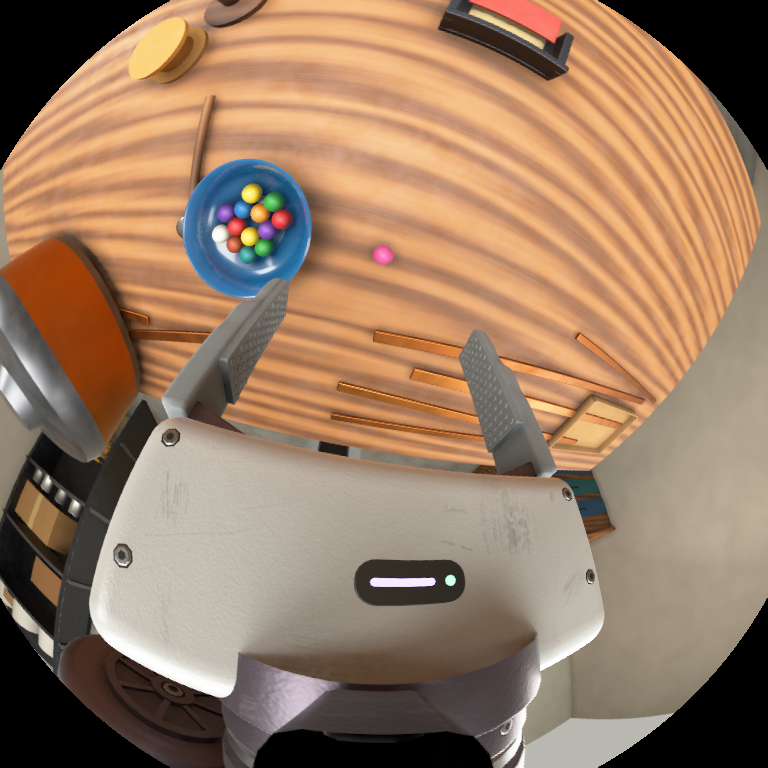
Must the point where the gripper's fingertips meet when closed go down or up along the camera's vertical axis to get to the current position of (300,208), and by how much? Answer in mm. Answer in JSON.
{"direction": "up", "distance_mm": 142}

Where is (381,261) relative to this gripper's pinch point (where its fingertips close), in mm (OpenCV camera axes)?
(-1, -94, 117)

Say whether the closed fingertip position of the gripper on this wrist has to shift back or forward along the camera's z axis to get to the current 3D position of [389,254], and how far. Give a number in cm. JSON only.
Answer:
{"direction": "forward", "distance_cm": 11.3}

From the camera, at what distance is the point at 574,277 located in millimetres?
272

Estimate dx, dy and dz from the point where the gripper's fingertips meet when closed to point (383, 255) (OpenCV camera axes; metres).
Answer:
(0.001, -0.098, 0.111)

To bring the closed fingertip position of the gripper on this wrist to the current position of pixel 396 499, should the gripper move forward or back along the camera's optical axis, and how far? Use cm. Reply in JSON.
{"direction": "back", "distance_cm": 9.7}

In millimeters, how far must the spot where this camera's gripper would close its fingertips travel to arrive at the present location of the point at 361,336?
208

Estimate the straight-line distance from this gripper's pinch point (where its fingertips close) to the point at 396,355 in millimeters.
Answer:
226

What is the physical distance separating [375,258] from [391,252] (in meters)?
0.018

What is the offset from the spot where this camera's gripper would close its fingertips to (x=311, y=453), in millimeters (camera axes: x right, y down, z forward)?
(-12, 49, -94)

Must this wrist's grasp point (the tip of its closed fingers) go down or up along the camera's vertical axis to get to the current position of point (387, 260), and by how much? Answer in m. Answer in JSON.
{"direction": "up", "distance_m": 0.095}

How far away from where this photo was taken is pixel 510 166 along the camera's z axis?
192 millimetres

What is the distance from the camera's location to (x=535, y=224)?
234mm

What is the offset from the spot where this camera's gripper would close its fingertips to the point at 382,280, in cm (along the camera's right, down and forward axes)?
(0.0, -8.6, 15.2)

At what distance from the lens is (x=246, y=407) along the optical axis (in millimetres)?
444

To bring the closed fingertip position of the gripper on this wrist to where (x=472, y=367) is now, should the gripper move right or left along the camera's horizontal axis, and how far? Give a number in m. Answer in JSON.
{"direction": "right", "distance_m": 0.049}

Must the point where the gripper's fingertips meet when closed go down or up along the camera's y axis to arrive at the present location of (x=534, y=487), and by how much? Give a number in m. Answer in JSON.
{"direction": "down", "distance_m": 0.061}

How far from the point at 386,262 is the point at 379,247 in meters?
0.018

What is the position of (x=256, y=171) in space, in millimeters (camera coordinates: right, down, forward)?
(-126, -209, 180)
